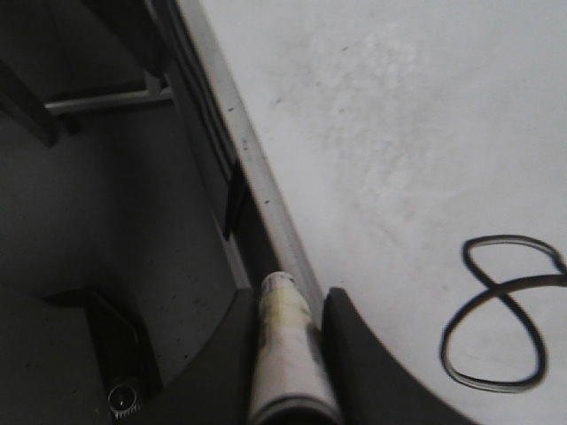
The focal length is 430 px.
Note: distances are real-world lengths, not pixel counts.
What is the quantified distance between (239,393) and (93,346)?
2.927 feet

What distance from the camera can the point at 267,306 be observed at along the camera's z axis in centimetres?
10.0

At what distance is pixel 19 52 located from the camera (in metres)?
1.170

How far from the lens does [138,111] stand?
125.3 cm

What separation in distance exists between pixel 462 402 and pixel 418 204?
100mm

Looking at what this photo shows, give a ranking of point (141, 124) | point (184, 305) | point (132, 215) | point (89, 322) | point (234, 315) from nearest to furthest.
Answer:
1. point (234, 315)
2. point (89, 322)
3. point (184, 305)
4. point (132, 215)
5. point (141, 124)

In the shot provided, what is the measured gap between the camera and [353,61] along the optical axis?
0.886ft

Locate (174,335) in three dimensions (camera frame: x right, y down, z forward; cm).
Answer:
(-26.9, 31.7, 104.8)

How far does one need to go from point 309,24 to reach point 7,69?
0.651 feet

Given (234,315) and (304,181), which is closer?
(234,315)

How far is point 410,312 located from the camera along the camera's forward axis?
9.11 inches

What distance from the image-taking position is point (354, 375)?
7.2cm

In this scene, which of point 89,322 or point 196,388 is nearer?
point 196,388

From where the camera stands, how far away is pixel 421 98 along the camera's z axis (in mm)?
242

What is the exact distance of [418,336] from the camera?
0.228 meters

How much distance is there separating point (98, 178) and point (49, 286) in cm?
30.2

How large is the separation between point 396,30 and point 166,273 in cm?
96.9

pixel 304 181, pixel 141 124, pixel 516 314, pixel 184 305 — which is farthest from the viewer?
pixel 141 124

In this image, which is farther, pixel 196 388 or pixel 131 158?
pixel 131 158

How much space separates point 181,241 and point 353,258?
3.100ft

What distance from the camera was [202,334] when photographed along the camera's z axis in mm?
1058

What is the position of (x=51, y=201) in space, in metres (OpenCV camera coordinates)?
(-0.613, -0.005, 1.141)

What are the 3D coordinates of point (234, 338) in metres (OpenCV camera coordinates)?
(-0.010, 0.026, 0.084)
